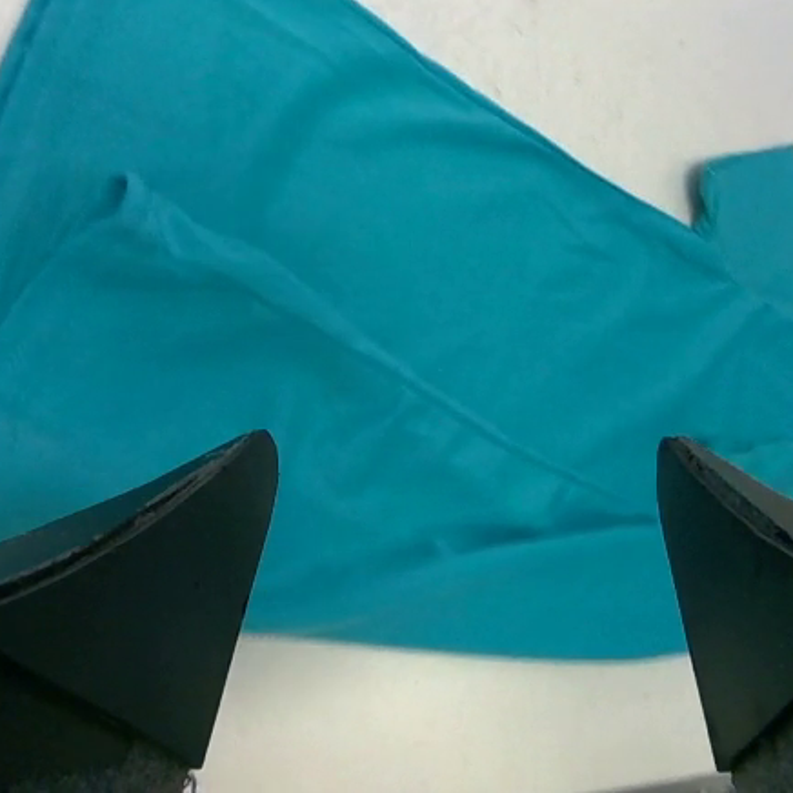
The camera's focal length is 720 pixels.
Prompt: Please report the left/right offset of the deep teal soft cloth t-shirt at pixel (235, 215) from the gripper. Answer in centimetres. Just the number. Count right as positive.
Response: -10.0

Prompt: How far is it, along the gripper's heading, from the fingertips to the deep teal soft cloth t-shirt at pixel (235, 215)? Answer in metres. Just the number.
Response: 0.144

